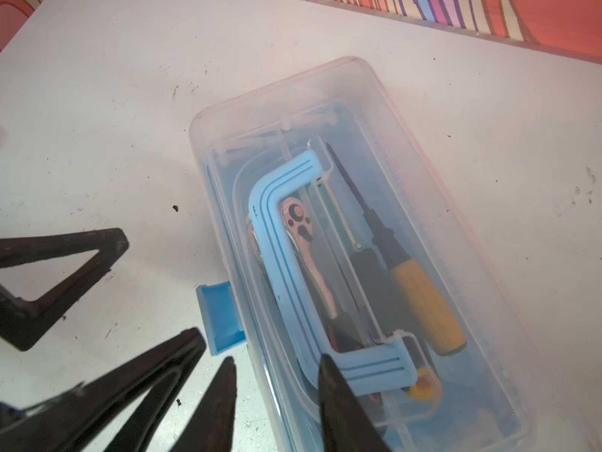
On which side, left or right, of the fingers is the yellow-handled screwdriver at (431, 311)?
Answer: right
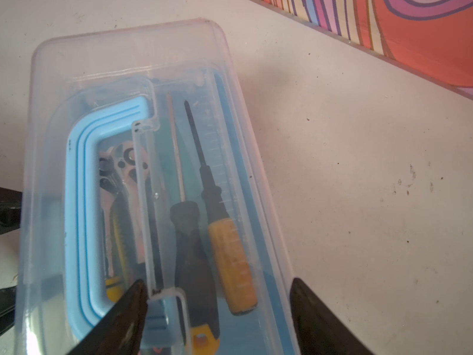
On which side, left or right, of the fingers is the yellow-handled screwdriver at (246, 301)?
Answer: right
